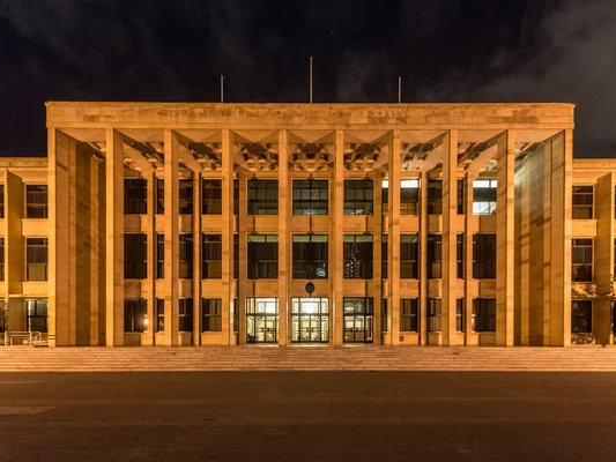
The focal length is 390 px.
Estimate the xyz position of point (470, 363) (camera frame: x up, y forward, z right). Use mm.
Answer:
(-7072, 20974, 8713)

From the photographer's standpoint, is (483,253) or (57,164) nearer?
(57,164)

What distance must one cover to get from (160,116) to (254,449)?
73.4ft

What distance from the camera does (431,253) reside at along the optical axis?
30502 millimetres

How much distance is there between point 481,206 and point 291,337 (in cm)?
1806

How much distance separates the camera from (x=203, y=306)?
29459mm

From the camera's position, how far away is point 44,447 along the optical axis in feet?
30.3

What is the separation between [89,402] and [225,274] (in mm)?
12354

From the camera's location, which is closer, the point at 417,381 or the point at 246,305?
the point at 417,381

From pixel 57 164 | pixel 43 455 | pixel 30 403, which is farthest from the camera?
pixel 57 164

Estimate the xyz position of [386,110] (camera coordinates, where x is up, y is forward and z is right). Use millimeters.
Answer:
(7891, 25680, 5144)

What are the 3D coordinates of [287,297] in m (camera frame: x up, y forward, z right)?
(-4.28, 25.35, -1.33)

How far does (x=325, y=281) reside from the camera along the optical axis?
97.8 ft

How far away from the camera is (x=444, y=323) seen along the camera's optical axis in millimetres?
25630

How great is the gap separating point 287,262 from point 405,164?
41.7ft

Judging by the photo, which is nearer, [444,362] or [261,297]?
[444,362]

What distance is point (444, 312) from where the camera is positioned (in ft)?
84.3

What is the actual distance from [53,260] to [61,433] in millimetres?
18050

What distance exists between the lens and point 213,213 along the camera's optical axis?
101ft

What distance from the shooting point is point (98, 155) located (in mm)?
29512

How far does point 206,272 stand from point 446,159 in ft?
62.6

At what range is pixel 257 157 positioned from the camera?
29.5 m

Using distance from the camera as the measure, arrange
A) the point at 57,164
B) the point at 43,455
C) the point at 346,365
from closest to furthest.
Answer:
the point at 43,455 → the point at 346,365 → the point at 57,164
